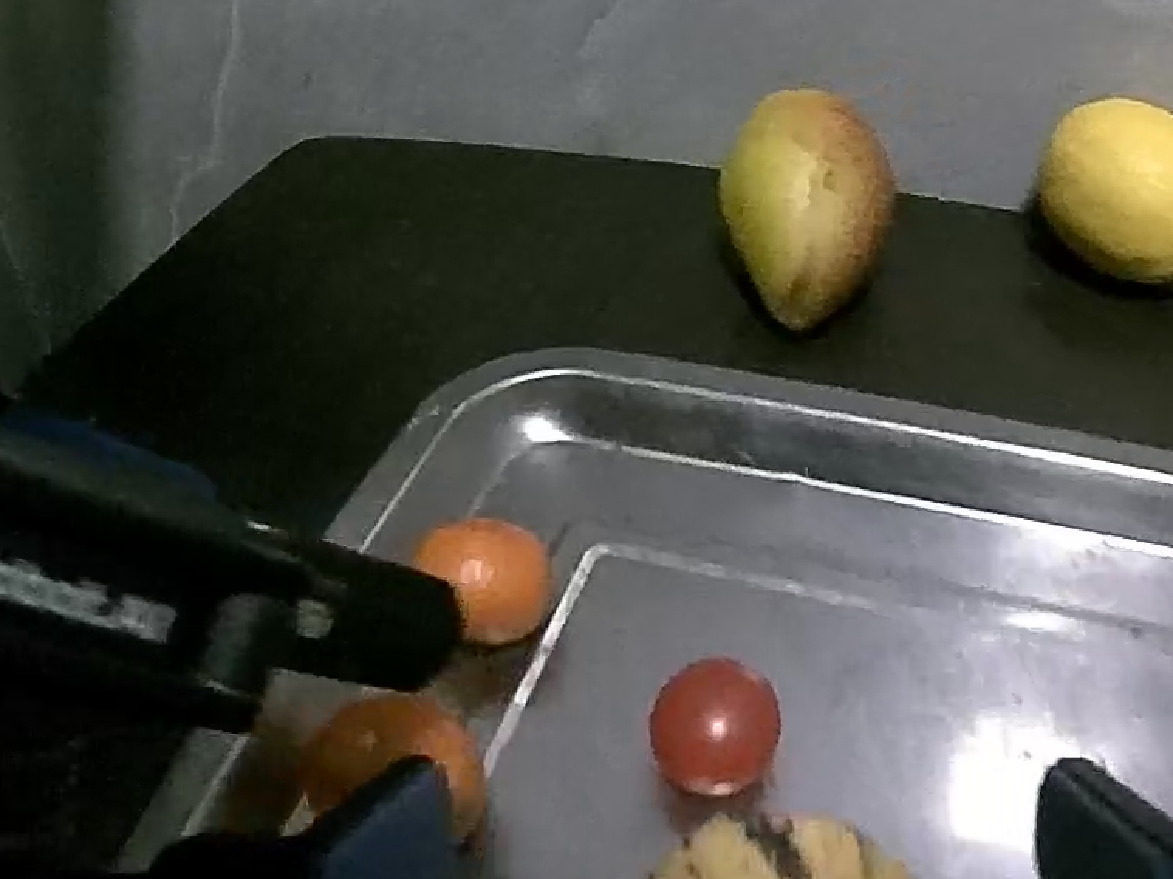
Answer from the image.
In terms of distance to the camera, which is greater: the dark red round fruit near (712, 726) or the lemon near (1133, 189)? the lemon
What's the spatial distance between the metal tray near (961, 601) and the lemon near (1133, 189) (centimeters)? Round it. Don't use digits. fourteen centimetres
